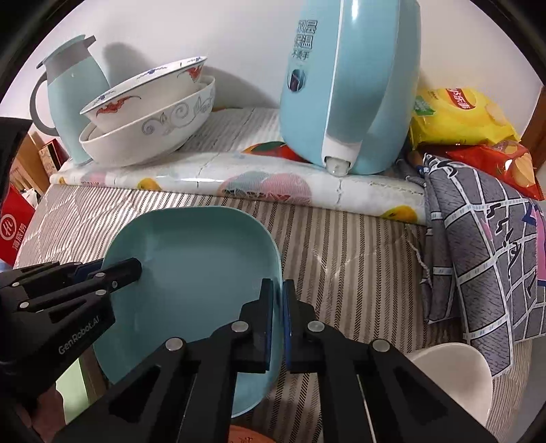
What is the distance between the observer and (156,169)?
190 mm

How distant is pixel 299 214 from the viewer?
0.184m

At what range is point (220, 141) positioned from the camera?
0.791 ft

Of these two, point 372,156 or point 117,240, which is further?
point 372,156

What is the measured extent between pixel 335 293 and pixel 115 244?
0.589 ft

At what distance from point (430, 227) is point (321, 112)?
133 mm

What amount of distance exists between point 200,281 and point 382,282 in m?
0.143

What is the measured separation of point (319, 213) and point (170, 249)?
133 mm

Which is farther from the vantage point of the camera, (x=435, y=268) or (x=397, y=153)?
(x=397, y=153)

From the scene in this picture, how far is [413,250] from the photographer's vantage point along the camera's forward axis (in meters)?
0.163

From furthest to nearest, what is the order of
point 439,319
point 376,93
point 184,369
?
point 439,319 → point 376,93 → point 184,369

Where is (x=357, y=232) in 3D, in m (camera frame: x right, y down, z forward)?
(0.070, 0.000, 0.174)

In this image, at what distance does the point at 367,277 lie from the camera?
6.06 inches

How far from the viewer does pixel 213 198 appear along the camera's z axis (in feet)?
0.633

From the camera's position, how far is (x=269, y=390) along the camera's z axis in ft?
0.296

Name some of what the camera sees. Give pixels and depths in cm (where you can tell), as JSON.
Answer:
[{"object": "grey checked cloth", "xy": [484, 245]}, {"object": "light blue squarish plate", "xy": [194, 269], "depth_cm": 15.3}, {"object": "blue jug", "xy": [71, 89]}, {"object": "blue kettle", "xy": [347, 85], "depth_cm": 8.4}, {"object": "larger white bowl", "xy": [147, 136], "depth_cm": 15.9}]

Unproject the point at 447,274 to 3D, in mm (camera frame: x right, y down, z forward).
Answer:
(130, 32, 119)

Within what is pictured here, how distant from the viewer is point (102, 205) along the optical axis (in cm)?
19.6
